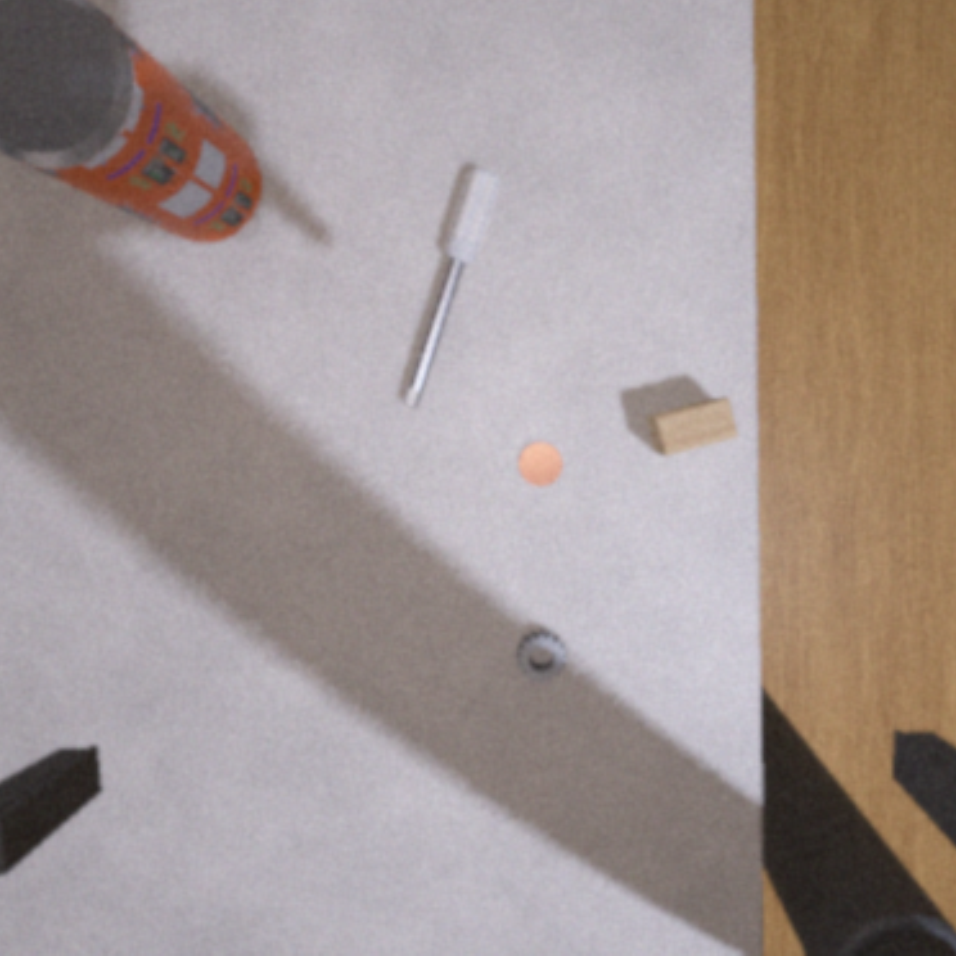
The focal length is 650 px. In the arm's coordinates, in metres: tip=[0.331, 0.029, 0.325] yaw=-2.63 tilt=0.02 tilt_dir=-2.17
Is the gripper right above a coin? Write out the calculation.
Coin: at (540, 463)
Where the gripper would land: (529, 492)
Error right in the picture: about 0.007 m
Error up in the picture: about 0.016 m
Picture right, in the arm's axes = (cos(yaw), sin(yaw)) = (cos(-2.63), sin(-2.63)) = (-0.872, -0.490)
Picture up, in the arm's axes = (-sin(yaw), cos(yaw)) = (0.490, -0.872)
Move = error right * picture right + error up * picture up = 0.007 * (-0.872, -0.490) + 0.016 * (0.490, -0.872) = (0.002, -0.017) m
Goal = tip + move = (0.331, 0.029) + (0.002, -0.017) = (0.333, 0.012) m
Length of the move = sqrt(0.002^2 + (-0.017)^2) = 0.017 m
Lined up (within 0.02 m)? 0.017 < 0.02, so yes
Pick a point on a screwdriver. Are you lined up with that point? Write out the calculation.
Screwdriver: at (458, 255)
Where the gripper would land: (529, 492)
Error right in the picture: about -0.034 m
Error up in the picture: about 0.131 m
Picture right, in the arm's axes = (cos(yaw), sin(yaw)) = (cos(-2.63), sin(-2.63)) = (-0.872, -0.490)
Picture up, in the arm's axes = (-sin(yaw), cos(yaw)) = (0.490, -0.872)
Move = error right * picture right + error up * picture up = -0.034 * (-0.872, -0.490) + 0.131 * (0.490, -0.872) = (0.094, -0.098) m
Goal = tip + move = (0.331, 0.029) + (0.094, -0.098) = (0.425, -0.069) m
Length of the move = sqrt(0.094^2 + (-0.098)^2) = 0.136 m
Lined up (within 0.02 m)? 0.136 >= 0.02, so no
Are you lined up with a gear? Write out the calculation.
Gear: at (551, 664)
Where the gripper would land: (529, 492)
Error right in the picture: about 0.009 m
Error up in the picture: about -0.100 m
Picture right, in the arm's axes = (cos(yaw), sin(yaw)) = (cos(-2.63), sin(-2.63)) = (-0.872, -0.490)
Picture up, in the arm's axes = (-sin(yaw), cos(yaw)) = (0.490, -0.872)
Move = error right * picture right + error up * picture up = 0.009 * (-0.872, -0.490) + (-0.100) * (0.490, -0.872) = (-0.057, 0.083) m
Goal = tip + move = (0.331, 0.029) + (-0.057, 0.083) = (0.274, 0.112) m
Length of the move = sqrt((-0.057)^2 + 0.083^2) = 0.101 m
Lined up (within 0.02 m)? 0.101 >= 0.02, so no
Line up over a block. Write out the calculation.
Block: at (692, 427)
Where the gripper would land: (529, 492)
Error right in the picture: about 0.086 m
Error up in the picture: about 0.035 m
Picture right, in the arm's axes = (cos(yaw), sin(yaw)) = (cos(-2.63), sin(-2.63)) = (-0.872, -0.490)
Picture up, in the arm's axes = (-sin(yaw), cos(yaw)) = (0.490, -0.872)
Move = error right * picture right + error up * picture up = 0.086 * (-0.872, -0.490) + 0.035 * (0.490, -0.872) = (-0.058, -0.073) m
Goal = tip + move = (0.331, 0.029) + (-0.058, -0.073) = (0.273, -0.044) m
Length of the move = sqrt((-0.058)^2 + (-0.073)^2) = 0.093 m
Lined up before the move (within 0.02 m)? 0.093 >= 0.02, so no
